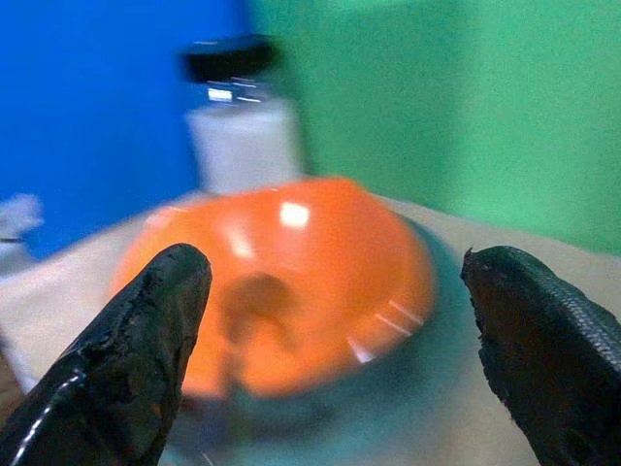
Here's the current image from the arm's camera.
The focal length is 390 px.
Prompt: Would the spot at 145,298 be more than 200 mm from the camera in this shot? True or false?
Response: False

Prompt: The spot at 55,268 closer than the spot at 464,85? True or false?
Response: False

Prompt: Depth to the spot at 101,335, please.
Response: 63 mm

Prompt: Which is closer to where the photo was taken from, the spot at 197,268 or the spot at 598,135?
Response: The spot at 197,268

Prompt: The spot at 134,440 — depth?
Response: 64 mm

